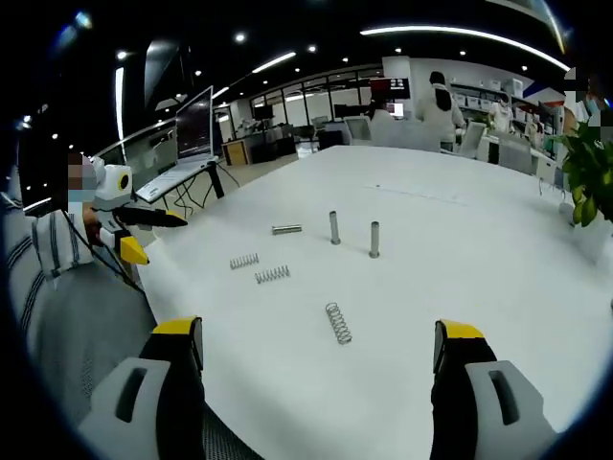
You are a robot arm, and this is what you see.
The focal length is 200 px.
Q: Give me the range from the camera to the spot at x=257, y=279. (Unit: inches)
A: 12.3 inches
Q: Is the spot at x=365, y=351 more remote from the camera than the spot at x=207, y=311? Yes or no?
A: no
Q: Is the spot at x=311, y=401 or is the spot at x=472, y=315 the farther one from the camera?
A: the spot at x=472, y=315
